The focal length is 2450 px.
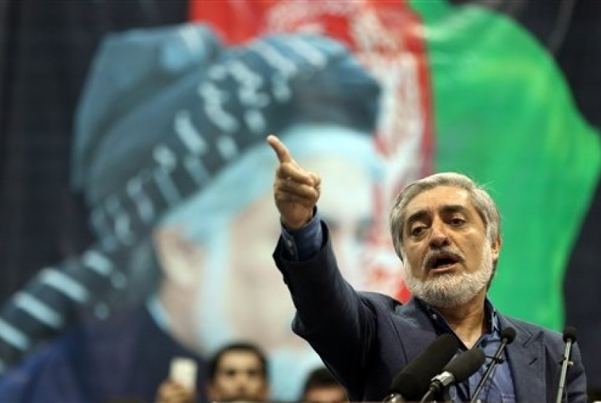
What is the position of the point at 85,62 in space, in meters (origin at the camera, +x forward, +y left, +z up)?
(10.95, 0.96, 0.62)

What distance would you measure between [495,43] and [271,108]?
1022 mm

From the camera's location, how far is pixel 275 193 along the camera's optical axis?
4441mm

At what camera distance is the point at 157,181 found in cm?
1074

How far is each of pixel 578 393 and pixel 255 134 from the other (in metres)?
5.62

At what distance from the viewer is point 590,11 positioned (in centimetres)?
1067

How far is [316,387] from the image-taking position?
9453 mm

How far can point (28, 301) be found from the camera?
1066cm

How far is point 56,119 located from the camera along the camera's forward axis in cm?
1095

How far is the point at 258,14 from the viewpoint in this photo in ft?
35.5

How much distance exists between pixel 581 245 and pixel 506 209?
0.37m

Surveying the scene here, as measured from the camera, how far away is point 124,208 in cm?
1077

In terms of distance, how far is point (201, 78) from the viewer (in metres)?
10.8

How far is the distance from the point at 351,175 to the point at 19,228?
149cm

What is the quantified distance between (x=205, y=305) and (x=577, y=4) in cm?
208

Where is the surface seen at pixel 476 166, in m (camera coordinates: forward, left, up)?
(10.56, -0.76, 0.15)

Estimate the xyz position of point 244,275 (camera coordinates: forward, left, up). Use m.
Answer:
(10.62, 0.24, -0.32)

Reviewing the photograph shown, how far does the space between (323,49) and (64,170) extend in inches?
50.1
